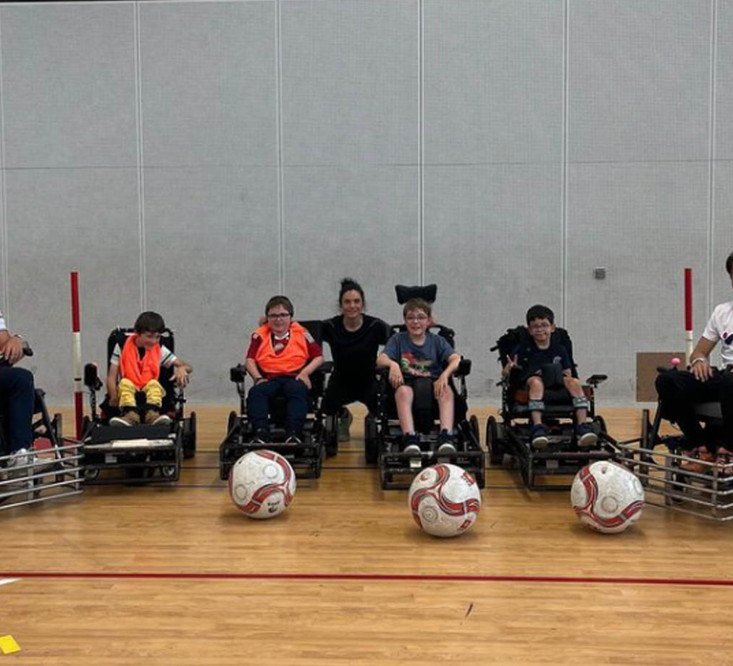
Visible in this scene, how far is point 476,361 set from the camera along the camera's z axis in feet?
28.7

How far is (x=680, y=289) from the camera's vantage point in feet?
28.4

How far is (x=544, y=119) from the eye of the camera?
858 centimetres

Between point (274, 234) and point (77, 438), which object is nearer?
point (77, 438)

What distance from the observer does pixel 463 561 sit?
148 inches

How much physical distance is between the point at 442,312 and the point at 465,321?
0.82 feet

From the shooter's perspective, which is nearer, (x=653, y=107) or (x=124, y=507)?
(x=124, y=507)

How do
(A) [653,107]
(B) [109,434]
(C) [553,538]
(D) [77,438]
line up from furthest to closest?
(A) [653,107], (D) [77,438], (B) [109,434], (C) [553,538]

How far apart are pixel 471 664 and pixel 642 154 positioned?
687 centimetres

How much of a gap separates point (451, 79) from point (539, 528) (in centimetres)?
547

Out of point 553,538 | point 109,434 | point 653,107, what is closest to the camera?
point 553,538

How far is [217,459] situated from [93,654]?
11.2 ft

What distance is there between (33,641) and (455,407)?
3.27 metres

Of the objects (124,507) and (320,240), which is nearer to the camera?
(124,507)

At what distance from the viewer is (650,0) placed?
849 cm

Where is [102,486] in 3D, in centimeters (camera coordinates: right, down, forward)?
(-160, 93, 527)

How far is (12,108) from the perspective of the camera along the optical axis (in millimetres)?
8590

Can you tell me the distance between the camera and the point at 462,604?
3231 millimetres

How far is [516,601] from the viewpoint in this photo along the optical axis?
129 inches

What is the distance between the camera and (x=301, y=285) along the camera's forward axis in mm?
8741

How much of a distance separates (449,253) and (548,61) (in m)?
2.05

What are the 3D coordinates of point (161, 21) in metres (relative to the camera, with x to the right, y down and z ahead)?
(-2.00, -3.03, 8.56)

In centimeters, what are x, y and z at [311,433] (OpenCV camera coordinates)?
(-35, 65, 563)
